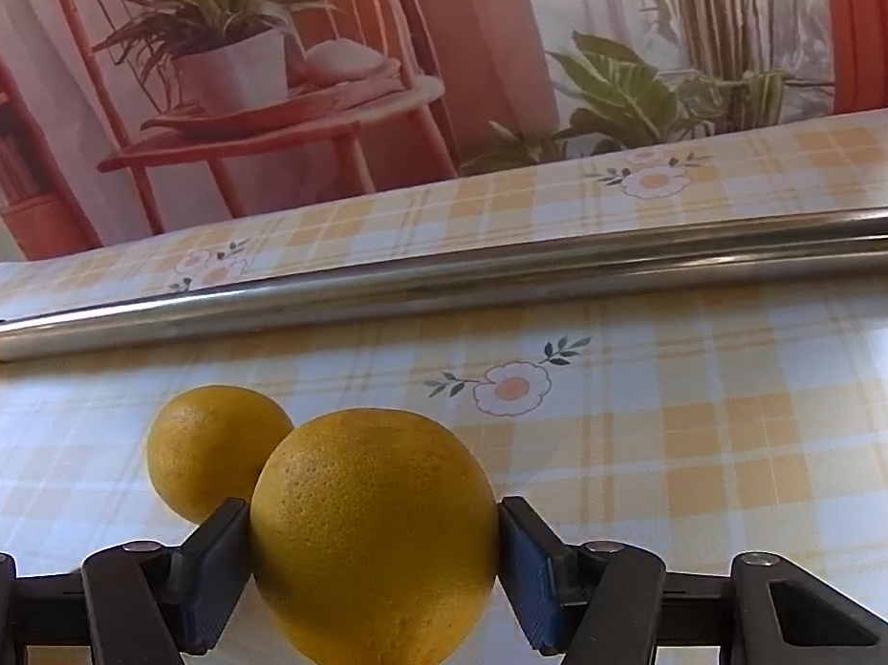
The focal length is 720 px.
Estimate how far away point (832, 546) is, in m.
0.182
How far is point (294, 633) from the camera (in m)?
0.124
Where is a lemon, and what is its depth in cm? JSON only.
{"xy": [372, 525], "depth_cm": 12.0}
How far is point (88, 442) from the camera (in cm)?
35.2
